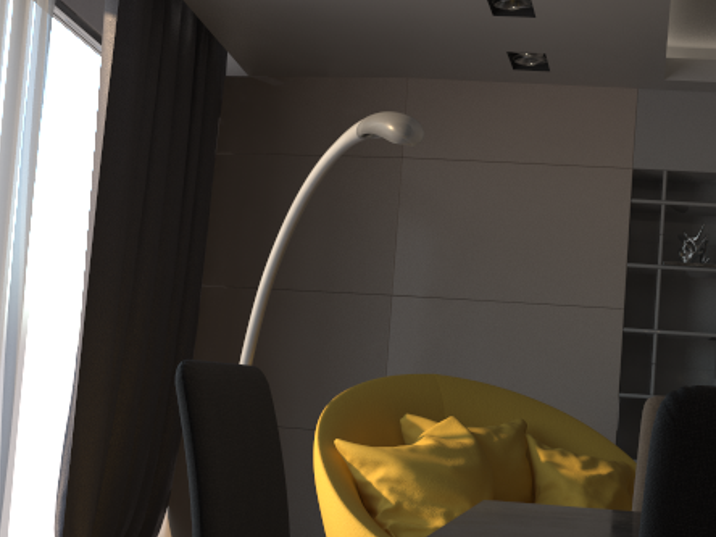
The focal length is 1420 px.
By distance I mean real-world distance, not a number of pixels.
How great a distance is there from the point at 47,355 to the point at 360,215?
169cm

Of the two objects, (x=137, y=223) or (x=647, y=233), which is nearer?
(x=137, y=223)

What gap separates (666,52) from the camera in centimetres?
685

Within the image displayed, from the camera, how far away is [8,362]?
18.9 ft

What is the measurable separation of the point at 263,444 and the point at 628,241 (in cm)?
506

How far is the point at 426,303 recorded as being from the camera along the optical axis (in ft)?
23.2

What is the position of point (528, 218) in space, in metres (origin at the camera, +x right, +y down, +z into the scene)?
(0.85, -0.25, 7.01)

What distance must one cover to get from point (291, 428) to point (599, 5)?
3.02 metres

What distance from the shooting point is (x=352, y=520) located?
15.5 feet

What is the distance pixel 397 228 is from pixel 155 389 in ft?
4.71

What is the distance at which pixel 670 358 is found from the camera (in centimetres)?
716

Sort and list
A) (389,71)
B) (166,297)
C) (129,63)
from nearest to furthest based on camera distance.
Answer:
(129,63), (166,297), (389,71)

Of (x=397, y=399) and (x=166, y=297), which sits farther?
(x=166, y=297)

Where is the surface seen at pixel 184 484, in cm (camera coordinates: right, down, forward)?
(-88, 111, 740)

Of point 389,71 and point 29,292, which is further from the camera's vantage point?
point 389,71

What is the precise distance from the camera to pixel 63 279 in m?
6.66

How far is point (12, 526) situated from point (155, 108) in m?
1.89

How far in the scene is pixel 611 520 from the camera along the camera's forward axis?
2216 mm

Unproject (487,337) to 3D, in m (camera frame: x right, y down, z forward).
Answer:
(0.65, 0.34, 6.99)

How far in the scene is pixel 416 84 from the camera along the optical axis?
7.18 meters

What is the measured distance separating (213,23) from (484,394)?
209 centimetres

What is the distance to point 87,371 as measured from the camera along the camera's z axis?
5.63m

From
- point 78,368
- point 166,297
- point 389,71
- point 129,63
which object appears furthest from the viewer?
point 389,71
